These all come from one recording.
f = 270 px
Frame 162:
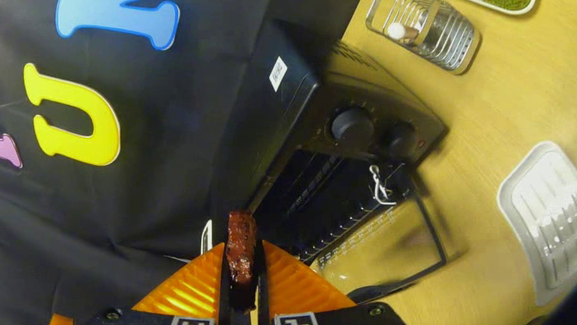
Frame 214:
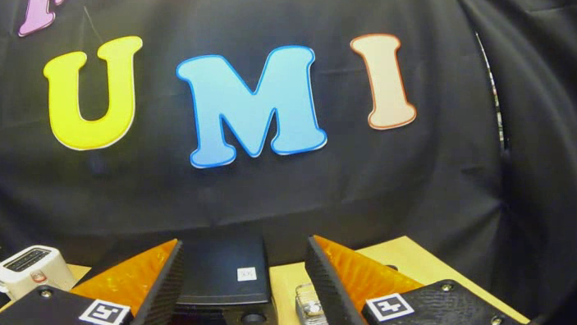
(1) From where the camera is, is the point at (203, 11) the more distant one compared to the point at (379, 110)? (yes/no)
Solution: no
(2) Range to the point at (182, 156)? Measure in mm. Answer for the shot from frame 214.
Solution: The depth is 579mm.
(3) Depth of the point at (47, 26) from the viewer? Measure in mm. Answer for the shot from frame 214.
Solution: It's about 399mm away.
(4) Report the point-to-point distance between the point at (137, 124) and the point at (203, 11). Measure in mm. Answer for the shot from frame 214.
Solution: I get 358mm.
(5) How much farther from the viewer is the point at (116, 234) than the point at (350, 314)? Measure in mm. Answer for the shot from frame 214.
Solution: 499mm more distance.
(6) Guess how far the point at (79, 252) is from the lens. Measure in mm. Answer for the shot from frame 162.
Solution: About 719mm.
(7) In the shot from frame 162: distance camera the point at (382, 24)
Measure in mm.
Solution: Around 367mm.
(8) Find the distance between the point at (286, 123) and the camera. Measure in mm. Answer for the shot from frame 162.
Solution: That's 221mm.
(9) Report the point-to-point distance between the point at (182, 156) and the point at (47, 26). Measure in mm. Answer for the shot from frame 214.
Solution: Straight line: 612mm.
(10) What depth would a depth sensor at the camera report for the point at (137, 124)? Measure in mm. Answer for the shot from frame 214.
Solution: Close to 541mm.
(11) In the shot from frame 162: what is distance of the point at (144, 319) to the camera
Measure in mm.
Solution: Looks like 61mm.
